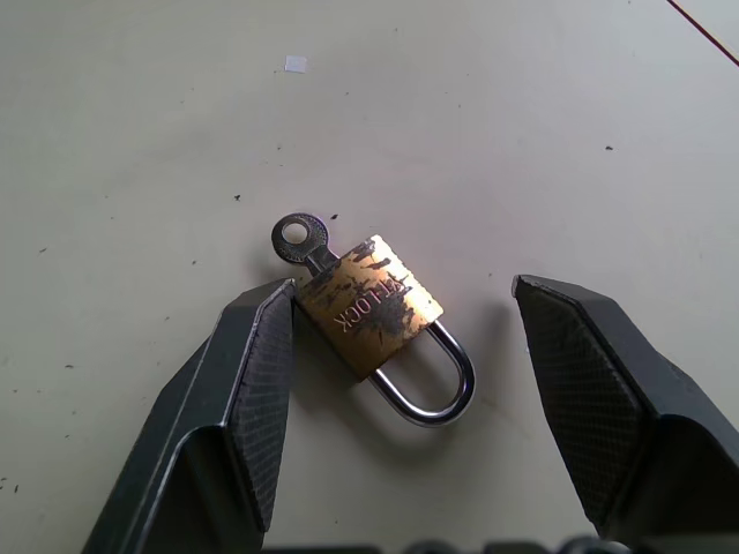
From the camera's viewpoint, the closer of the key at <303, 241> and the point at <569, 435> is the point at <569, 435>.
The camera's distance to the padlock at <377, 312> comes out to 3.7 inches.
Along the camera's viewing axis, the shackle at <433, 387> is 4.0 inches out.
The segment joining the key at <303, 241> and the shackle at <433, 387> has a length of 1.7 inches.
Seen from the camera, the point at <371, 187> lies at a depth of 4.7 inches.
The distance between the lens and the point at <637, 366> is 2.5 inches.
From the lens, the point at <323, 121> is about 5.0 inches away.
